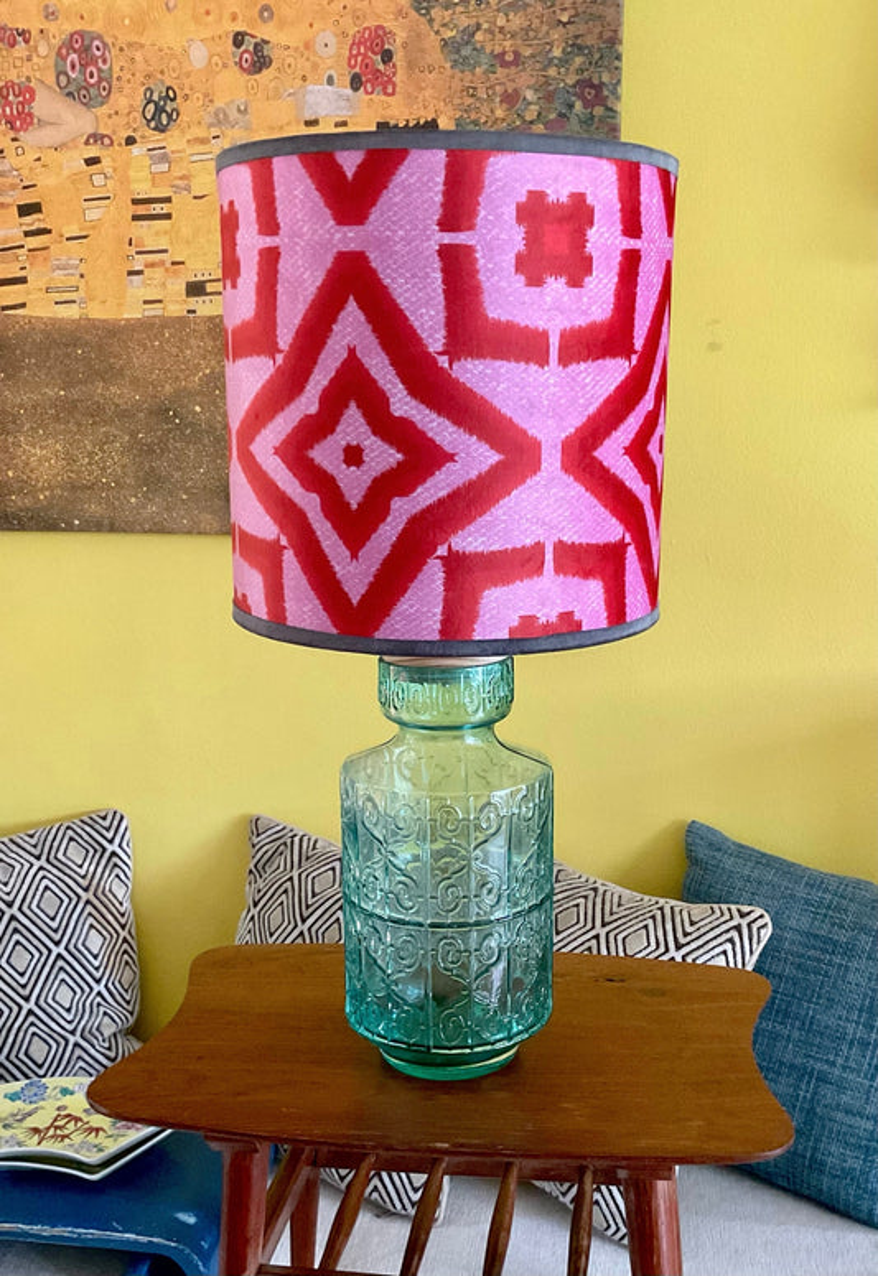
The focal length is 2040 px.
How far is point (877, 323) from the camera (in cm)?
191.5
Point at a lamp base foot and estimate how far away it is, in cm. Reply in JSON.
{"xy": [447, 1062], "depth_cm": 144.8}
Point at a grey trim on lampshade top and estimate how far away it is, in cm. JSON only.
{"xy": [443, 142], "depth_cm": 123.0}
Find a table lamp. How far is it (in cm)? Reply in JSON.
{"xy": [448, 511], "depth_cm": 127.5}
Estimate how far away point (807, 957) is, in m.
1.901
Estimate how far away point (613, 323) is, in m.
1.293
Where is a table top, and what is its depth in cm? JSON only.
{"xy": [534, 1107], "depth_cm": 141.8}
